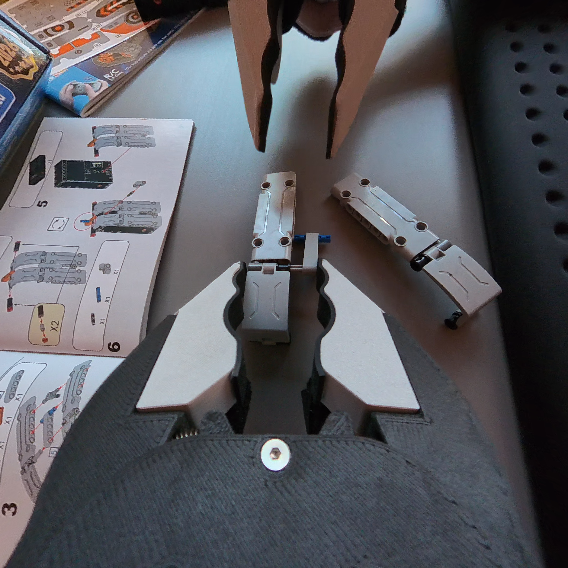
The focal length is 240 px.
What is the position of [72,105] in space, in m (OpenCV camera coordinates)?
(-0.173, -0.145, 0.197)

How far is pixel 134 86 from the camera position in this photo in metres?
0.210

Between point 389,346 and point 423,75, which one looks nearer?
point 389,346

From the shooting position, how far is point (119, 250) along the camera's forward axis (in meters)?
0.157

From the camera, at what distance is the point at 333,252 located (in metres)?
0.161

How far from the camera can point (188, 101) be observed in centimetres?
20.3

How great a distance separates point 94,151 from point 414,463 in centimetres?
26.2

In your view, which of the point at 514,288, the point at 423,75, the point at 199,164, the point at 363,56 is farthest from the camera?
the point at 423,75

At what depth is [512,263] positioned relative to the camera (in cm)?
14.3

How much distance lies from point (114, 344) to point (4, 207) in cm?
14.0

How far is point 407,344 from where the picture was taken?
8.0cm

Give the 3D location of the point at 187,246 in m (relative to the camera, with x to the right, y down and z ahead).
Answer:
(-0.066, -0.025, 0.164)

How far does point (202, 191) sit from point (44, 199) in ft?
0.373

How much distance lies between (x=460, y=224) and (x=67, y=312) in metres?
0.255

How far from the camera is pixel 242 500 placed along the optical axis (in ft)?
0.144

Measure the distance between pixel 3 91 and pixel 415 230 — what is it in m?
0.269

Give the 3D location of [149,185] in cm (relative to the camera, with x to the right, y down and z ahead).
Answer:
(-9.9, -7.2, 17.7)

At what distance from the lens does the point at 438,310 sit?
0.147 m

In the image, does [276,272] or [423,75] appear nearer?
[276,272]

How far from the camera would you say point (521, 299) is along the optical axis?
0.446 ft

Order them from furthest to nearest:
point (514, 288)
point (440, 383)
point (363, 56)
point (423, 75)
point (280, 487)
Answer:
point (423, 75) > point (514, 288) > point (363, 56) > point (440, 383) > point (280, 487)

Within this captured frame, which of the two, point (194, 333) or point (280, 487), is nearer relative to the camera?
point (280, 487)

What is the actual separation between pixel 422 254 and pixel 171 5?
1.034ft
